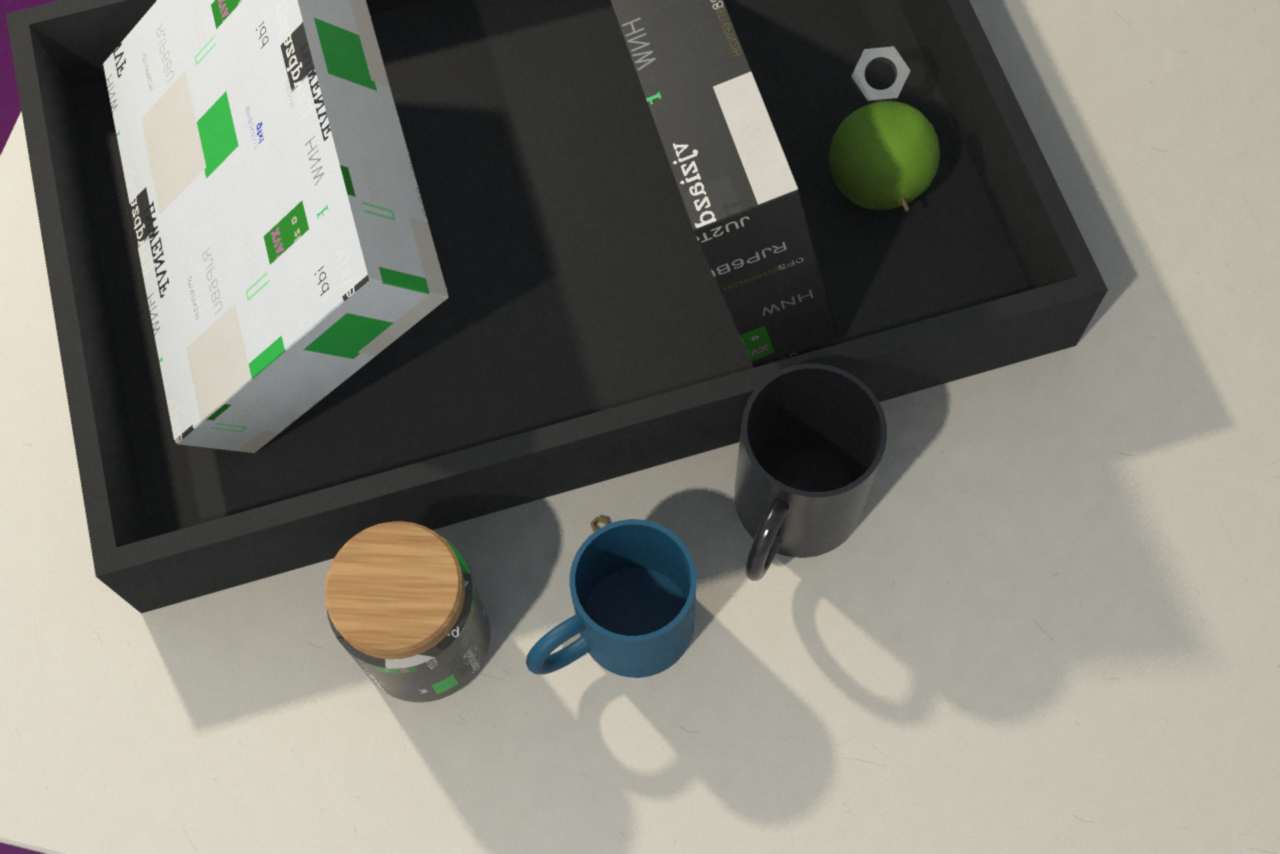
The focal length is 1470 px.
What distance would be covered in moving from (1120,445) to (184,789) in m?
0.593

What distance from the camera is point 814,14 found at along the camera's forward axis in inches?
40.80

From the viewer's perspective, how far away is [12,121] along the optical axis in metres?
1.826

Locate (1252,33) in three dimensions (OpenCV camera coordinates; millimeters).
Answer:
(426, -274, 1026)

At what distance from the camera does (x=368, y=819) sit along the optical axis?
2.726 ft

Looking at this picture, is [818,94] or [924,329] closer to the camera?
[924,329]

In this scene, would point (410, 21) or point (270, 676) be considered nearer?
point (270, 676)

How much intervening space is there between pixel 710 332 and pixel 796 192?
210mm

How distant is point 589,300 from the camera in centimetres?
95.2

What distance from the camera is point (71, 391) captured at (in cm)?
85.5

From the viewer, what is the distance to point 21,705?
2.823 ft

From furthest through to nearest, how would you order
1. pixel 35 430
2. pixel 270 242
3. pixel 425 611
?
pixel 35 430
pixel 270 242
pixel 425 611

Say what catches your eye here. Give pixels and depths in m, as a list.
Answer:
- jar (407, 611): 0.765 m
- mug (627, 600): 0.873 m

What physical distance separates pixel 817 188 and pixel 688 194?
9.78 inches

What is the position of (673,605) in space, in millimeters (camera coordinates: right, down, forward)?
(20, 105, 871)

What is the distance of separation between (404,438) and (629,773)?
24.9cm

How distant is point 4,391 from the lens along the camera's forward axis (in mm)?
939

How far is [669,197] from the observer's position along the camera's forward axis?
98.1cm
